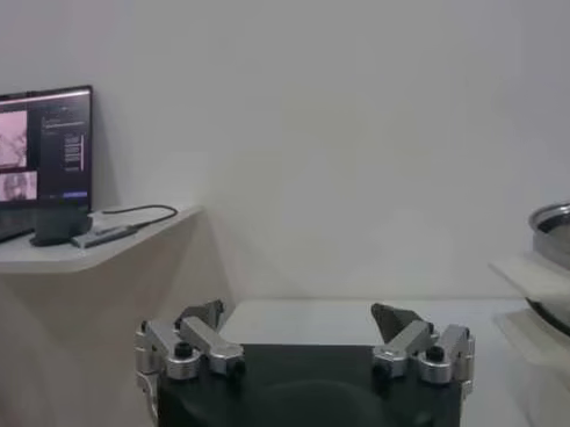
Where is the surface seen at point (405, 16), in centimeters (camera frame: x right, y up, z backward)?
(19.9, 32.5, -63.0)

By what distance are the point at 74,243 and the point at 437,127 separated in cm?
58.2

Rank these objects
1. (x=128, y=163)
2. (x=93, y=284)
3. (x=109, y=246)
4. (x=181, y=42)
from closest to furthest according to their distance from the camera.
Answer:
(x=109, y=246), (x=181, y=42), (x=128, y=163), (x=93, y=284)

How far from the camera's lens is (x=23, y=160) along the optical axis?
77.5 cm

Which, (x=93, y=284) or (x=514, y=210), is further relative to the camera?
(x=93, y=284)

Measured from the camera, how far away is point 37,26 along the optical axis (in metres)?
0.78

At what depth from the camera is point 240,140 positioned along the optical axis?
0.72 meters

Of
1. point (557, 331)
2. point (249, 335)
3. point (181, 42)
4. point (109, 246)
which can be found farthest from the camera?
point (181, 42)

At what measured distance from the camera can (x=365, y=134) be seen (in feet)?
2.21

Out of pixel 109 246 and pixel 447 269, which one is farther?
pixel 447 269

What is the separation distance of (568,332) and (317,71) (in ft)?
1.75

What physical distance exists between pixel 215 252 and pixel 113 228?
0.26m

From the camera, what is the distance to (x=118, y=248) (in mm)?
495

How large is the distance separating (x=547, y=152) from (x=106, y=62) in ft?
2.70

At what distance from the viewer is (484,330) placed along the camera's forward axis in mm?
575

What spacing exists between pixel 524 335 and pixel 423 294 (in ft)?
1.21

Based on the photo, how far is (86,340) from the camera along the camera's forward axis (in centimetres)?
88.8

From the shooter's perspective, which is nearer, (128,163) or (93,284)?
(128,163)

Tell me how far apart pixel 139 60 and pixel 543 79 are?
2.339 feet

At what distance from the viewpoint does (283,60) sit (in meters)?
0.68

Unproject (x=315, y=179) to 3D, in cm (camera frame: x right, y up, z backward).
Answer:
(5.5, 6.3, -70.7)

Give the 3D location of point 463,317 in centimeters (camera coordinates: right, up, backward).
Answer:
(29.0, -16.9, -61.7)

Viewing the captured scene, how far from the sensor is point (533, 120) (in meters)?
0.62
